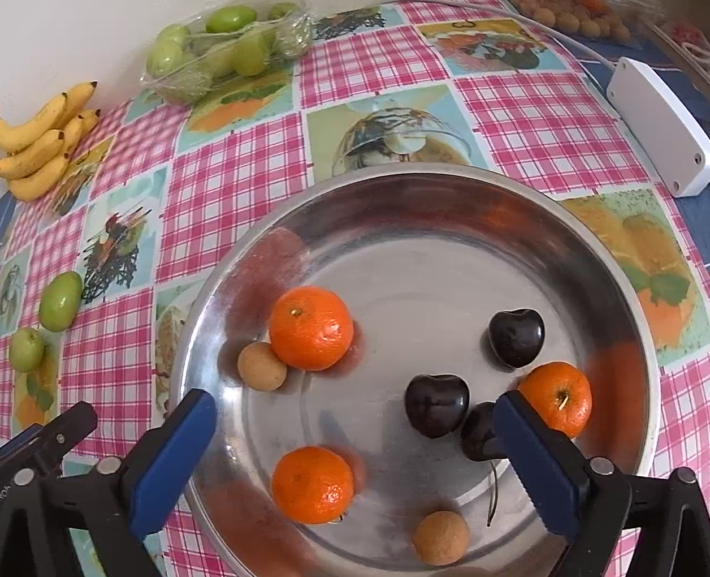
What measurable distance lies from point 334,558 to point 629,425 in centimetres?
15.6

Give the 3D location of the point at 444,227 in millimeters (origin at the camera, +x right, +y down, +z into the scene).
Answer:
(49, -34, 184)

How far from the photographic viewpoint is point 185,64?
26.9 cm

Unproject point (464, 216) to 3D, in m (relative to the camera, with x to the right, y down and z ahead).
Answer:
(0.059, -0.039, 0.178)

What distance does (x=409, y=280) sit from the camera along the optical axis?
18.4cm

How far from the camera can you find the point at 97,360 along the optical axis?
0.211m

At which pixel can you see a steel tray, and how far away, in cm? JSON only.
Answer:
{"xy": [561, 227], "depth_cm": 14.7}

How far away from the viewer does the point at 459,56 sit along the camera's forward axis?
24.7cm

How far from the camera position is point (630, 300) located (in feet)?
0.407

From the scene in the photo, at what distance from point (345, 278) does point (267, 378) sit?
0.068m

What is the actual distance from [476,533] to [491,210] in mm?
164

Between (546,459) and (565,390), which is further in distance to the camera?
(565,390)

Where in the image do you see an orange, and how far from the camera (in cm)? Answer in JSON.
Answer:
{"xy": [312, 486], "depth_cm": 12.7}

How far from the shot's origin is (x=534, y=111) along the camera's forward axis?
21.2 cm

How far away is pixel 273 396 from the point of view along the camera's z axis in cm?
17.6

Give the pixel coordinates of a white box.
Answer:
[662, 133]

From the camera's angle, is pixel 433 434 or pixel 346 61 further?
pixel 346 61

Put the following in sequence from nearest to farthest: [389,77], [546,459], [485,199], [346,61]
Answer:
1. [546,459]
2. [485,199]
3. [389,77]
4. [346,61]

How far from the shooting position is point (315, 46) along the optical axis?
0.303 m

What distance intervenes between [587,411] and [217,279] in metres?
0.187
